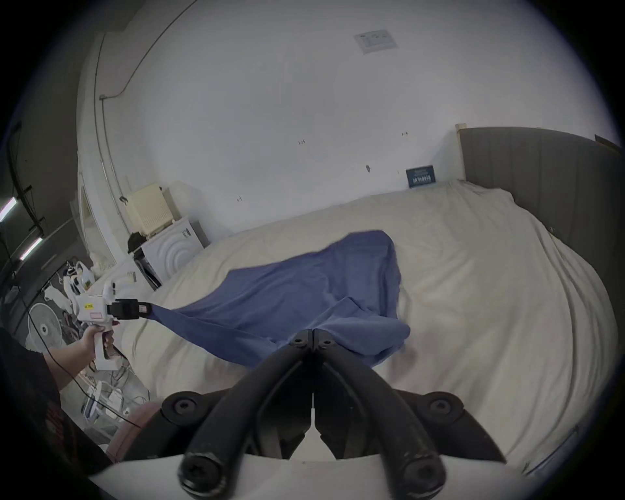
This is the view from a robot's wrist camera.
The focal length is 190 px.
Looking from the camera, how much further away is the point at x=202, y=224 than the point at x=394, y=205, in m?

The point at x=202, y=224 sits 0.817 m further back.

Measure the point at x=418, y=135 to the point at x=167, y=282, straight line. Use m.

Just about 1.854 m.

The point at x=425, y=237 from the point at x=220, y=260, distance, in m?

~0.985 m

Which one's nearer, the point at x=220, y=260 or the point at x=251, y=307?

The point at x=251, y=307 is nearer the lens.

